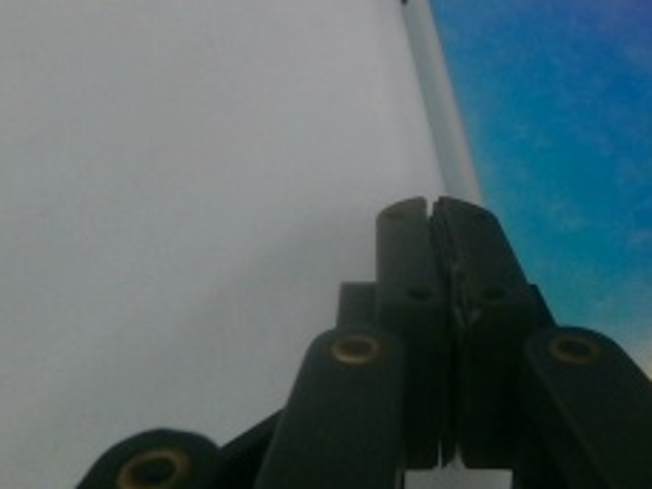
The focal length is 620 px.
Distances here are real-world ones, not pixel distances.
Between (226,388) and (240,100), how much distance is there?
5.4cm

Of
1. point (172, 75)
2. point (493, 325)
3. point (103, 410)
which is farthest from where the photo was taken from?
point (172, 75)

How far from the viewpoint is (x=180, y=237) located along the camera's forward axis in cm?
11.0

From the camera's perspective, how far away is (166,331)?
4.10 inches

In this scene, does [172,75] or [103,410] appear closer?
[103,410]

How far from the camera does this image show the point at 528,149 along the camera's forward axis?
0.358 ft

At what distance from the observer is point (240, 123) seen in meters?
0.118

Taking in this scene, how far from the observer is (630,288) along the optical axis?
0.101 m

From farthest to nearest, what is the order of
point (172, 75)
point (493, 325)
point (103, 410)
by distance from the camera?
point (172, 75), point (103, 410), point (493, 325)

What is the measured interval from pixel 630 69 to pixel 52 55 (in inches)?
4.52

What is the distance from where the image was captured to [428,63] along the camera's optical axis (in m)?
0.124

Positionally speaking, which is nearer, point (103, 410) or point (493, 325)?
point (493, 325)

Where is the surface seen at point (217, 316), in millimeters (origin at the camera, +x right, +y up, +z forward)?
(-18, -12, 105)

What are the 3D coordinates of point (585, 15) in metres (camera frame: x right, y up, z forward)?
(0.055, 0.049, 0.126)

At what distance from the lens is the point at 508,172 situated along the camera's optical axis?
107mm

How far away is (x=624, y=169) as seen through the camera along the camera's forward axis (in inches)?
4.28

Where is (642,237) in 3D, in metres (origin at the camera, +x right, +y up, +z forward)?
(0.055, 0.001, 0.104)

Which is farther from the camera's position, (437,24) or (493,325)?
(437,24)

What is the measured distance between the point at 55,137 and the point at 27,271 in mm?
26

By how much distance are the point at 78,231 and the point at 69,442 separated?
3.4cm

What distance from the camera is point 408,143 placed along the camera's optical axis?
116 mm

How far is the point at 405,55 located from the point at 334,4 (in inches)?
0.76

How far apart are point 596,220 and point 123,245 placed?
0.082 m
